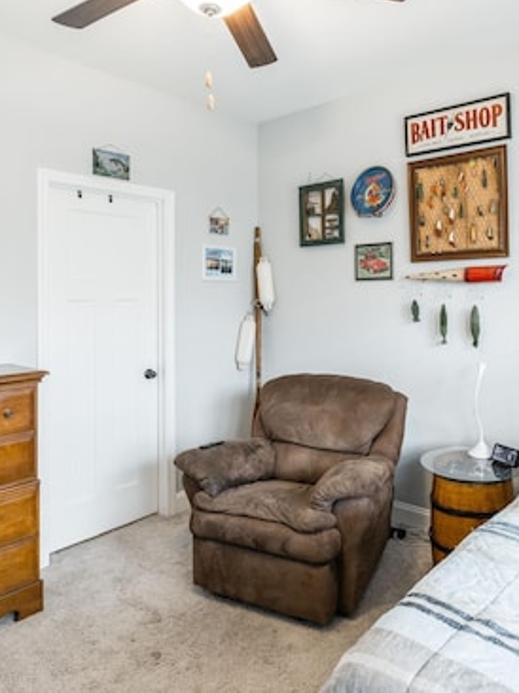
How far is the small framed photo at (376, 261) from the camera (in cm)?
348.8
